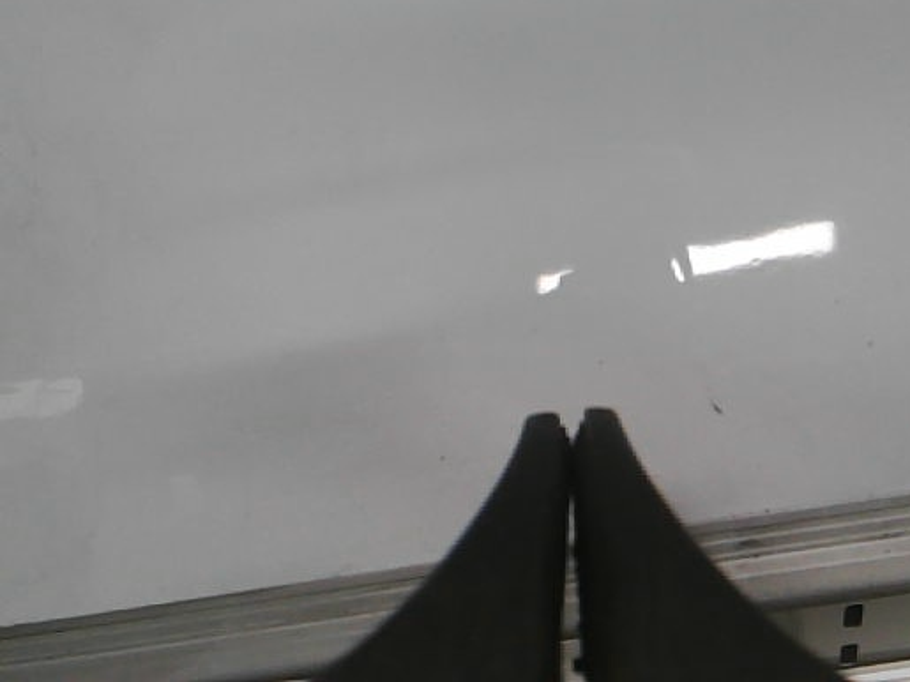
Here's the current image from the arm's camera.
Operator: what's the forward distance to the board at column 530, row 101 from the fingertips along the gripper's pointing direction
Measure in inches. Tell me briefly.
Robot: It's 3.8 inches.
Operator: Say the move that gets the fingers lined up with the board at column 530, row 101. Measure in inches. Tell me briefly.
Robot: Move 0.3 inches to the left and 1.2 inches up.
